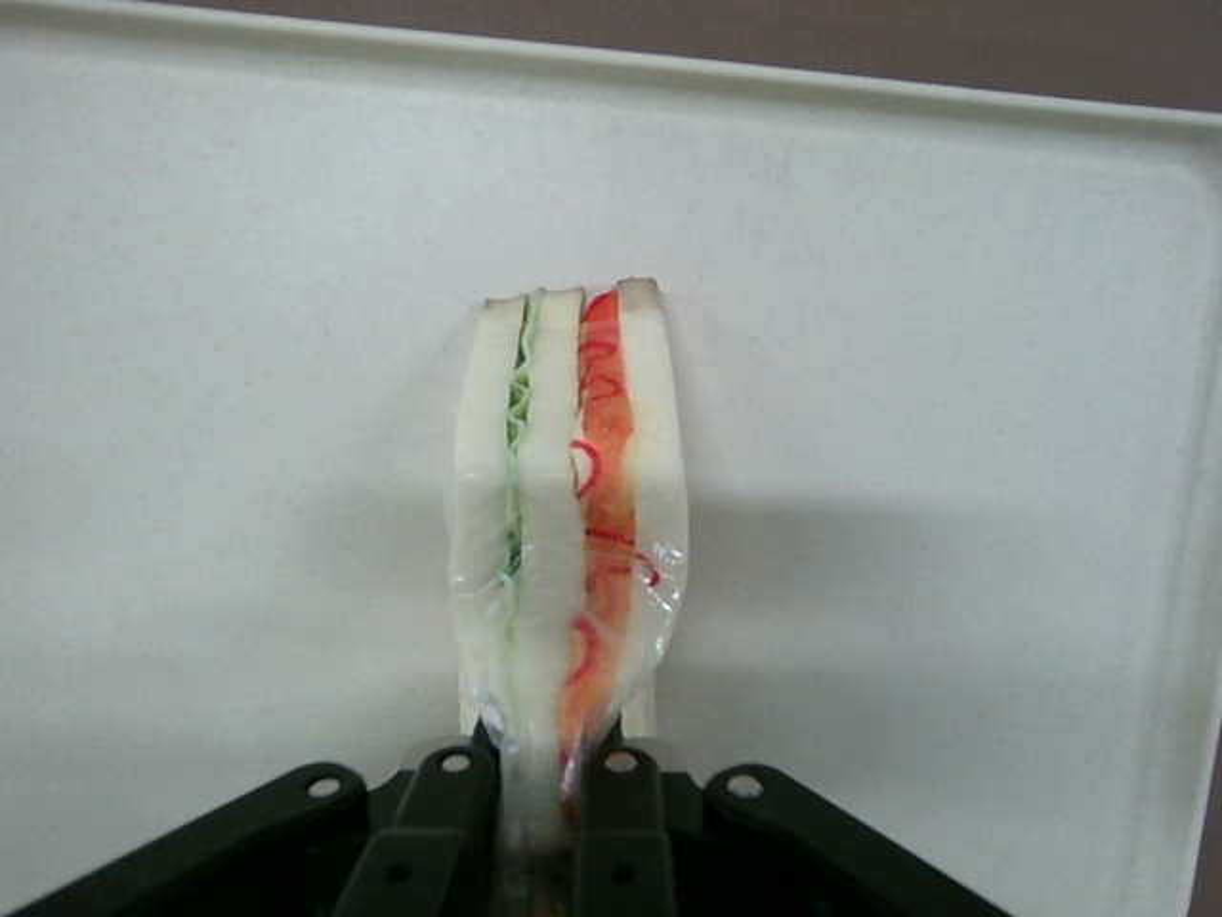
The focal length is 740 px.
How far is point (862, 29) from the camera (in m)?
0.199
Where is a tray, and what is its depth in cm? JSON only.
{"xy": [953, 383], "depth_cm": 21.2}
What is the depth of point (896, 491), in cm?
21.5
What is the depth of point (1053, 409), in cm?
21.6
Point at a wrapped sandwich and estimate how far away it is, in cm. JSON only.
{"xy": [573, 516], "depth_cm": 14.2}
